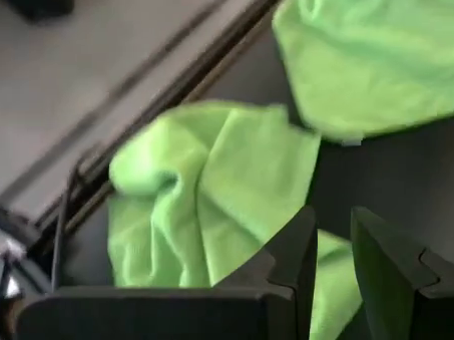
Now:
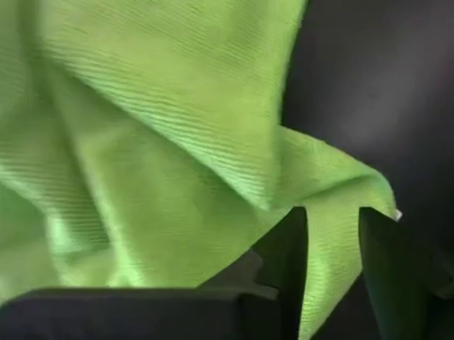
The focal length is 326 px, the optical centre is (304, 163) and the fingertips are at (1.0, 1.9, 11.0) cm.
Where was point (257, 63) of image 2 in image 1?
[290, 197]
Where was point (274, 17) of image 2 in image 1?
[299, 178]
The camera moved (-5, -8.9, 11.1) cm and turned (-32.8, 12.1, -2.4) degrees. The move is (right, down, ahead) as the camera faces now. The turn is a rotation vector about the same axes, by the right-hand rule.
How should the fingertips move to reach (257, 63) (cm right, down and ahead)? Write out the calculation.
Same point in image 1: (290, 197)
Lens distortion: small
Corrected for the turn = (290, 197) rotated by (32.8, -12.1, 2.4) degrees = (214, -8)
Shift in y = -8 − 63 = -71 px
Pixels from centre = -8 − 163 = -171 px
Depth = (focal length × move down − pixels from centre × move ahead) / shift = (326 × (-8.9) − (-171) × 11.1) / (-71) = (-2901.4 − (-1898.1)) / (-71) = -1003.3 / (-71) = 14.1 cm
Right of the camera = (x − centre x) × depth / focal length = (257 − 304) × 14.1 / 326 = -2.0 cm
Down from the camera = (y − centre y) × depth / focal length = (63 − 163) × 14.1 / 326 = -4.3 cm
Offset = (right, down, depth) − fingertips = (-2.0, -4.3, 14.1) − (1.0, 1.9, 11.0) = (-3.0, -6.2, 3.1) cm
Would the fingertips close on that exact spot? no
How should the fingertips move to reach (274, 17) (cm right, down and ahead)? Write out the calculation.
Same point in image 1: (299, 178)
Lens distortion: small
Corrected for the turn = (299, 178) rotated by (32.8, -12.1, 2.4) degrees = (224, -32)
Shift in x = 224 − 274 = -50 px
Pixels from centre = 224 − 304 = -80 px
Depth = (focal length × move right − pixels from centre × move ahead) / shift = (326 × (-5) − (-80) × 11.1) / (-50) = (-1630 − (-888)) / (-50) = -742 / (-50) = 14.8 cm
Right of the camera = (x − centre x) × depth / focal length = (274 − 304) × 14.8 / 326 = -1.4 cm
Down from the camera = (y − centre y) × depth / focal length = (17 − 163) × 14.8 / 326 = -6.6 cm
Offset = (right, down, depth) − fingertips = (-1.4, -6.6, 14.8) − (1.0, 1.9, 11.0) = (-2.4, -8.5, 3.8) cm
Would the fingertips close on that exact spot? no
